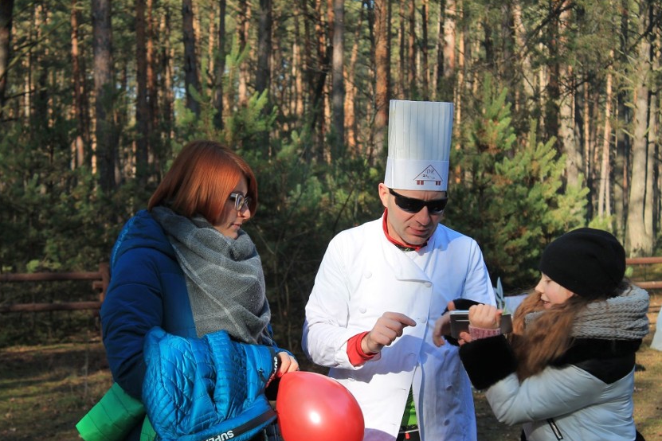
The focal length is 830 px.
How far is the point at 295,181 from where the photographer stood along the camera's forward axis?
9.62 metres

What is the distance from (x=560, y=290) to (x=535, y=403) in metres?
0.38

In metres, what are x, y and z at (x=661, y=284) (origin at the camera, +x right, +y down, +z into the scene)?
(5.85, 1.13, 14.69)

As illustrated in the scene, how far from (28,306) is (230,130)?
13.4ft

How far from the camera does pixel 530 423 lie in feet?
9.14

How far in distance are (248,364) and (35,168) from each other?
1150cm

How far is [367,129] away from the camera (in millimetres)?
10435

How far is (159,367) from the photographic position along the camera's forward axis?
89.2 inches

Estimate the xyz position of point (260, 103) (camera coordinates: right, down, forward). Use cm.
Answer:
(-84, -138, 981)

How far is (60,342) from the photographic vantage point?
13352mm

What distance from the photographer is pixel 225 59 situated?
945 centimetres

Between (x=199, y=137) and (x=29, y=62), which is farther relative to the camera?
(x=29, y=62)

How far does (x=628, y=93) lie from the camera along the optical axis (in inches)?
1555

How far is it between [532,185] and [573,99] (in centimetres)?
1642

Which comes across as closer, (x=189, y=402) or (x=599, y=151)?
(x=189, y=402)

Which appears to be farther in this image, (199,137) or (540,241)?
(540,241)

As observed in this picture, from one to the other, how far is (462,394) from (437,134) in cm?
98

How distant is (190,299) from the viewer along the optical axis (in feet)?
8.35

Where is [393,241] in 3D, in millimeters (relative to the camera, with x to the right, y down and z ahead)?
(240, 80, 3171)

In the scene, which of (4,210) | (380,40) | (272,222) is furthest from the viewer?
(380,40)

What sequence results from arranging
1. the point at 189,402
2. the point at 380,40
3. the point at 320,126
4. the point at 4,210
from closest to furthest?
the point at 189,402, the point at 4,210, the point at 380,40, the point at 320,126

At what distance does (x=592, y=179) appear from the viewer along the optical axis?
46.8 meters

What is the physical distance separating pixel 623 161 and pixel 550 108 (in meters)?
16.7
